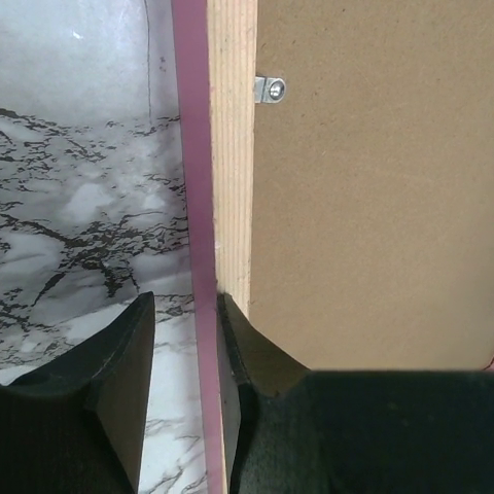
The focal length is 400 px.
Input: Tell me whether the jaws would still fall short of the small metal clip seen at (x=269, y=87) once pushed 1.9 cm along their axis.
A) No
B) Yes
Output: B) Yes
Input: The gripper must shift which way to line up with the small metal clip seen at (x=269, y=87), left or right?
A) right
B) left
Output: A) right
